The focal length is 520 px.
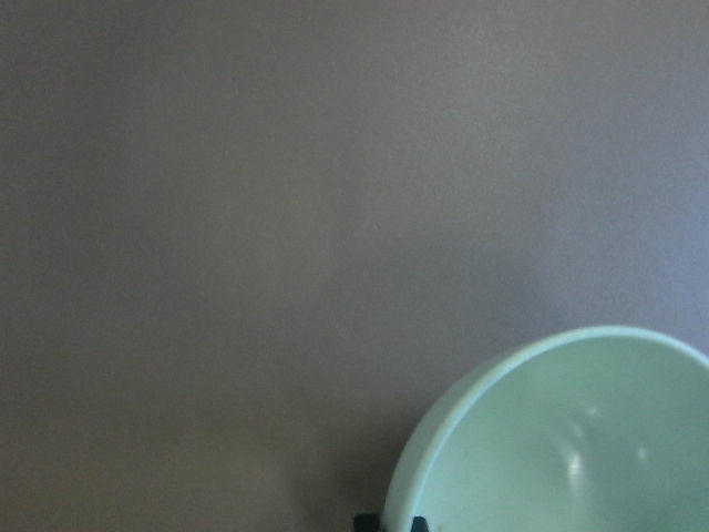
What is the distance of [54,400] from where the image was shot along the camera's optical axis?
177 millimetres

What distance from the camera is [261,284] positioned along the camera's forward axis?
0.20 metres

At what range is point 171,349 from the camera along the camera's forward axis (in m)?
0.19

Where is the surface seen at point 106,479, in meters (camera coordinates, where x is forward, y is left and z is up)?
(0.176, 0.085, -0.072)

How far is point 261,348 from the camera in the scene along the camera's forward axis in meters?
0.20

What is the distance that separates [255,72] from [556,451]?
19.4 centimetres

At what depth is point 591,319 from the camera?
22.7 centimetres

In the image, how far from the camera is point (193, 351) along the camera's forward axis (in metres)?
0.19

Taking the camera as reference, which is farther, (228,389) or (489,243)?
(489,243)

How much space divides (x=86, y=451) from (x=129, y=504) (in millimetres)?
23

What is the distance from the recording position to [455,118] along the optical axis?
229mm

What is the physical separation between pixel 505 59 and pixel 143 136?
0.538 feet

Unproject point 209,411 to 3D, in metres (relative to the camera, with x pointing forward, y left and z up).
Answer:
(0.187, 0.053, -0.052)

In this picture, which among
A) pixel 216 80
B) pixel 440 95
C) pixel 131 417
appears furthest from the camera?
pixel 440 95

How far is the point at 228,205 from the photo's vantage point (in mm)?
201

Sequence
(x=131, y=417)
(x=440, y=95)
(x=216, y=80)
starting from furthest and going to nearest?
(x=440, y=95) > (x=216, y=80) > (x=131, y=417)

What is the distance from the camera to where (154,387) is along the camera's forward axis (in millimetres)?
184

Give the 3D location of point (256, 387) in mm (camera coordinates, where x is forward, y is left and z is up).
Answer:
(192, 37, -44)

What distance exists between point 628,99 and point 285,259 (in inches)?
7.34

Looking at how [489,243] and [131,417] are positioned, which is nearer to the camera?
[131,417]

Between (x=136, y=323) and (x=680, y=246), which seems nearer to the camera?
(x=136, y=323)

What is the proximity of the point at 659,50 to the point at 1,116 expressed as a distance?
299 mm

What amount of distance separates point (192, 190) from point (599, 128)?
18.9 cm
